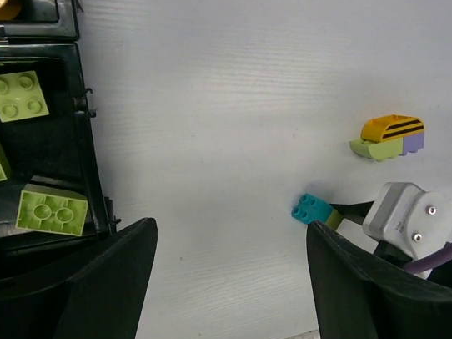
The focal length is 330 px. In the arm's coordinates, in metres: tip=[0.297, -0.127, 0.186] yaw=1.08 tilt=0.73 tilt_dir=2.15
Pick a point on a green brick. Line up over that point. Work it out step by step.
Green brick: at (17, 95)
Spot straight below the gripper: (163, 164)
Offset right in the picture ≈ -0.102 m
Offset up in the picture ≈ 0.060 m
Picture right, in the arm's axes = (cos(yaw), sin(yaw)) = (cos(1.08), sin(1.08)) = (0.471, 0.882)
Picture up, in the arm's axes = (-sin(yaw), cos(yaw)) = (-0.882, 0.471)
Move = offset right × picture right + offset up × picture up = -0.102 × (0.471, 0.882) + 0.060 × (-0.882, 0.471) = (-0.101, -0.062) m
New position = tip + move = (0.297, -0.127) + (-0.101, -0.062) = (0.196, -0.189) m
Distance to move = √((-0.101)² + (-0.062)²) = 0.119 m
Lined up before the move (within 0.02 m)? 0.119 ≥ 0.02, so no
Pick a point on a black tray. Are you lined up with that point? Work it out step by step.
Black tray: at (48, 149)
Spot straight below the gripper: (163, 164)
Offset right in the picture ≈ -0.090 m
Offset up in the picture ≈ 0.019 m
Picture right, in the arm's axes = (cos(yaw), sin(yaw)) = (cos(1.08), sin(1.08)) = (0.471, 0.882)
Picture up, in the arm's axes = (-sin(yaw), cos(yaw)) = (-0.882, 0.471)
Move = offset right × picture right + offset up × picture up = -0.090 × (0.471, 0.882) + 0.019 × (-0.882, 0.471) = (-0.059, -0.070) m
New position = tip + move = (0.297, -0.127) + (-0.059, -0.070) = (0.238, -0.197) m
Distance to move = √((-0.059)² + (-0.070)²) = 0.092 m
Lined up (within 0.02 m)? 0.092 ≥ 0.02, so no
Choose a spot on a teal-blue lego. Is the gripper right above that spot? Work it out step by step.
Teal-blue lego: at (312, 209)
Spot straight below the gripper: (163, 164)
Offset right in the picture ≈ 0.150 m
Offset up in the picture ≈ -0.055 m
Picture right, in the arm's axes = (cos(yaw), sin(yaw)) = (cos(1.08), sin(1.08)) = (0.471, 0.882)
Picture up, in the arm's axes = (-sin(yaw), cos(yaw)) = (-0.882, 0.471)
Move = offset right × picture right + offset up × picture up = 0.150 × (0.471, 0.882) + (-0.055) × (-0.882, 0.471) = (0.119, 0.106) m
New position = tip + move = (0.297, -0.127) + (0.119, 0.106) = (0.416, -0.021) m
Distance to move = √(0.119² + 0.106²) = 0.159 m
Lined up (within 0.02 m)? 0.159 ≥ 0.02, so no
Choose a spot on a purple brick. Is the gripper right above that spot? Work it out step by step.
Purple brick: at (414, 142)
Spot straight below the gripper: (163, 164)
Offset right in the picture ≈ 0.268 m
Offset up in the picture ≈ 0.013 m
Picture right, in the arm's axes = (cos(yaw), sin(yaw)) = (cos(1.08), sin(1.08)) = (0.471, 0.882)
Picture up, in the arm's axes = (-sin(yaw), cos(yaw)) = (-0.882, 0.471)
Move = offset right × picture right + offset up × picture up = 0.268 × (0.471, 0.882) + 0.013 × (-0.882, 0.471) = (0.115, 0.242) m
New position = tip + move = (0.297, -0.127) + (0.115, 0.242) = (0.412, 0.115) m
Distance to move = √(0.115² + 0.242²) = 0.268 m
Lined up (within 0.02 m)? 0.268 ≥ 0.02, so no
